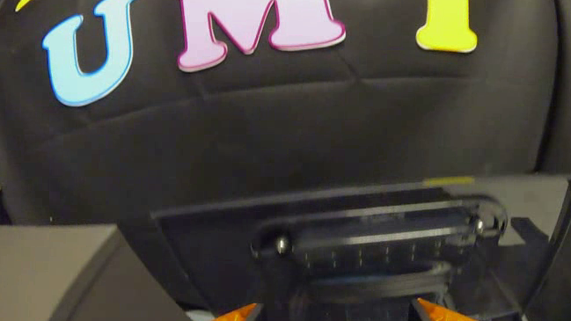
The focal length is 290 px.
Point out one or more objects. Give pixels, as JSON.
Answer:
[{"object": "raised lid", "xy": [375, 237]}]

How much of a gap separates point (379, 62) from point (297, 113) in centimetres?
20.9

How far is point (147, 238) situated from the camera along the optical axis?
749mm

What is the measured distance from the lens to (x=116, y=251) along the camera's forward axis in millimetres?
199

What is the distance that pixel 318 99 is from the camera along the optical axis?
57.7cm

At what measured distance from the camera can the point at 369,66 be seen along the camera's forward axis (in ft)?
1.774

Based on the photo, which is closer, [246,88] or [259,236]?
[259,236]

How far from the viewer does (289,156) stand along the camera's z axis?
0.628 m

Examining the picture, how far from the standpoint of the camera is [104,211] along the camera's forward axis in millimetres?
735

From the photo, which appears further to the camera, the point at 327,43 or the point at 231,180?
the point at 231,180

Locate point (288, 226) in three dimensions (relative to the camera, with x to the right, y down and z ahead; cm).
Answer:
(0.1, 5.2, 19.6)

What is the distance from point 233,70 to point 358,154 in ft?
1.106

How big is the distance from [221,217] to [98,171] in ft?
2.202

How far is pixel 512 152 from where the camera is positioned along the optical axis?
22.36 inches

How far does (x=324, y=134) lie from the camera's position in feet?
1.977

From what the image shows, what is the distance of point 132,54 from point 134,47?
0.063ft

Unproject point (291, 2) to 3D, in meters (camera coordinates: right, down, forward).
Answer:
(-0.005, -0.370, 0.501)
